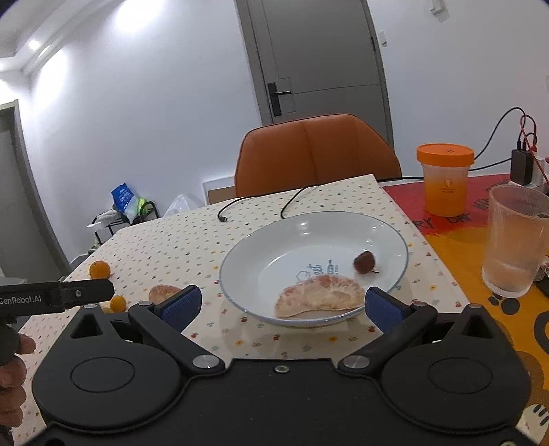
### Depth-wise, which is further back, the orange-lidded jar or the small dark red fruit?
The orange-lidded jar

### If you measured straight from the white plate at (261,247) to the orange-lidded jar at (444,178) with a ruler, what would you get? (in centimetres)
Around 29.4 cm

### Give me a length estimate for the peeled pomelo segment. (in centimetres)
Around 8.3 cm

